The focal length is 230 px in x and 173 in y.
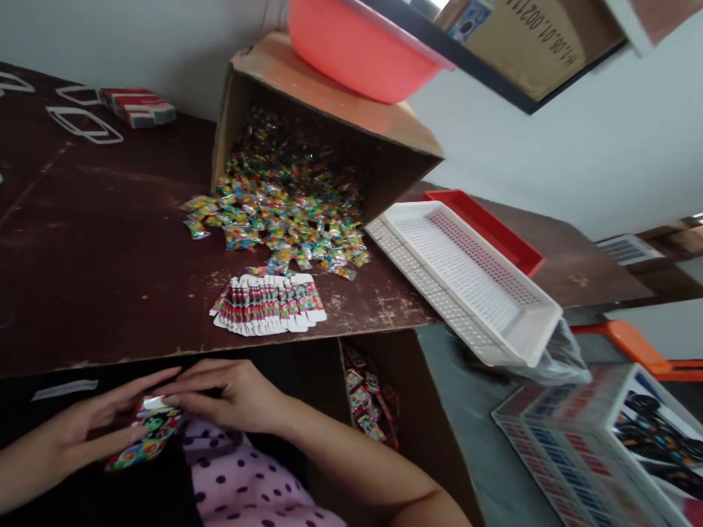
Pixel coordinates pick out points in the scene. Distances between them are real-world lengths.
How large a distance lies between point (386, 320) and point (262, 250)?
350 millimetres

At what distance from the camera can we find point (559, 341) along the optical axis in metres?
1.521

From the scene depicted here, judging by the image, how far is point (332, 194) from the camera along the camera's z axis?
0.646 meters

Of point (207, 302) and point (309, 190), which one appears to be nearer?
point (207, 302)

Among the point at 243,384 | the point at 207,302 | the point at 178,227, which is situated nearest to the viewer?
the point at 243,384

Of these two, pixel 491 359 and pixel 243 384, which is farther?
pixel 491 359

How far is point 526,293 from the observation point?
0.878 meters

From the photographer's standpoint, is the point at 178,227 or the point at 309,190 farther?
the point at 309,190

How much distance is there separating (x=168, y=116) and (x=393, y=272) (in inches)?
32.39

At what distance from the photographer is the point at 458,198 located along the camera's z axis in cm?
119.9

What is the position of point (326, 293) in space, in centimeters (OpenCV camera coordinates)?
(-5.7, 8.9, 50.0)

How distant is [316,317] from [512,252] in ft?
3.810

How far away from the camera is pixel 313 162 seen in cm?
67.6

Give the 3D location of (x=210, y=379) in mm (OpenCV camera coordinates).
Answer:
(-148, 163, 222)

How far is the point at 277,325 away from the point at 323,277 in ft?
0.599

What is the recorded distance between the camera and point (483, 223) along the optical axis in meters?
1.232

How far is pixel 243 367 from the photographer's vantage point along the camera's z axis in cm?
24.1

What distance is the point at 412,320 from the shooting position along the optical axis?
0.587m

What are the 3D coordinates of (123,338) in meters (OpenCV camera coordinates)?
(-0.314, 0.138, 0.270)

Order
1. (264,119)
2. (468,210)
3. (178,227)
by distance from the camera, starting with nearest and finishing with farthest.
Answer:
(178,227) → (264,119) → (468,210)

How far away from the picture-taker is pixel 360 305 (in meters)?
0.532

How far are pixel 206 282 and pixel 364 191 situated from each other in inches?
21.63

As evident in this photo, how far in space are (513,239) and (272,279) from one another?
1.210m
